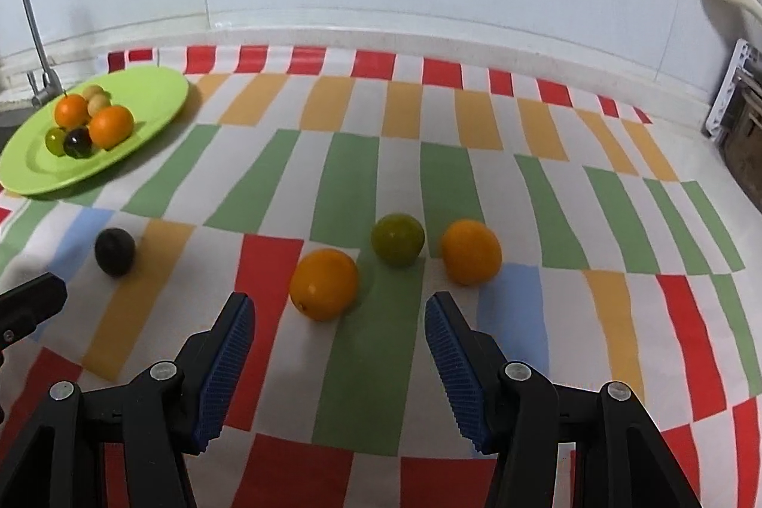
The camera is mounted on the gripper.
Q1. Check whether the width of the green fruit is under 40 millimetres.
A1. yes

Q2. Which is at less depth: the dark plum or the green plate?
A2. dark plum

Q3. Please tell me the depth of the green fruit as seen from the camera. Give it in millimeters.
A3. 187

